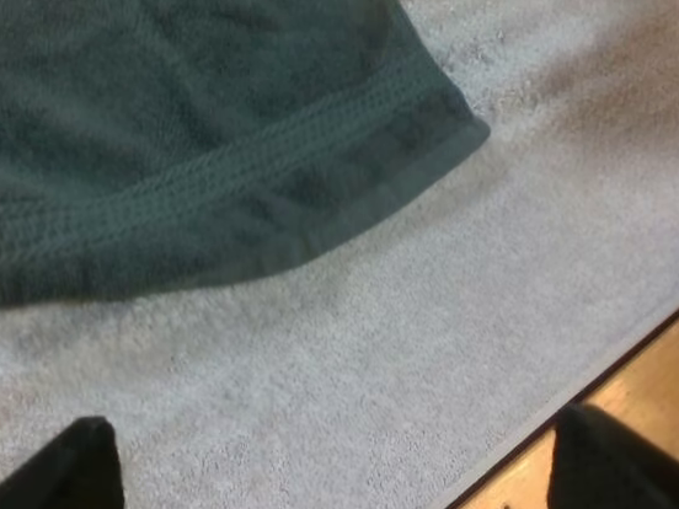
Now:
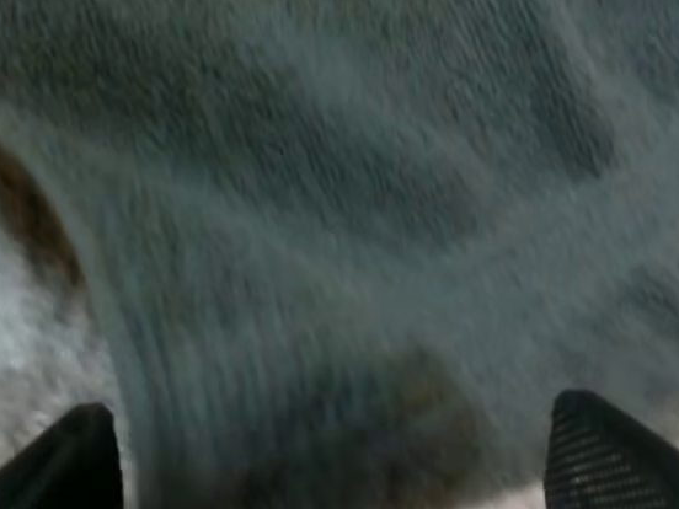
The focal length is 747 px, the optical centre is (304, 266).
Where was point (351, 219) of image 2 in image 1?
[71, 168]
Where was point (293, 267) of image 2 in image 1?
[42, 190]
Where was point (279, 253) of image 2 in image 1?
[35, 184]
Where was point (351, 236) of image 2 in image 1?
[72, 176]
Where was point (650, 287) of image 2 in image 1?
[248, 197]
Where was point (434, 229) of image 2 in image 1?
[118, 172]
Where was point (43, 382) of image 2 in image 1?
out of view
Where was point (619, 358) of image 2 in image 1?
[233, 231]
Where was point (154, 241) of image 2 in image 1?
out of view
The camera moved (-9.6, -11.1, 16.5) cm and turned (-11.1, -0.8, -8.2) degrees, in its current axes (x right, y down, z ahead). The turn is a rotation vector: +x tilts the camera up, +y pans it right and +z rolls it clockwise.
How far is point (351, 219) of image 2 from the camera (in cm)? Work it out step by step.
In image 1: (71, 168)
Lens distortion: small
Without the rotation = (71, 168) rotated by (11.1, 0.8, 8.2) degrees = (99, -18)
Parallax in x = 99 - 351 = -252 px
Pixels from centre = 99 - 304 = -205 px
Depth = (focal length × move right - pixels from centre × move ahead) / parallax = (747 × (-9.6) - (-205) × 16.5) / (-252) = (-7171.2 - (-3382.5)) / (-252) = -3788.7 / (-252) = 15.0 cm
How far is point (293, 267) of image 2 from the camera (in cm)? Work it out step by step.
In image 1: (42, 190)
Lens distortion: small
Without the rotation = (42, 190) rotated by (11.1, 0.8, 8.2) degrees = (67, 2)
Parallax in y = 2 - 267 = -265 px
Pixels from centre = 2 - 266 = -264 px
Depth = (focal length × move down - pixels from centre × move ahead) / parallax = (747 × (-11.1) - (-264) × 16.5) / (-265) = (-8291.7 - (-4356)) / (-265) = -3935.7 / (-265) = 14.9 cm
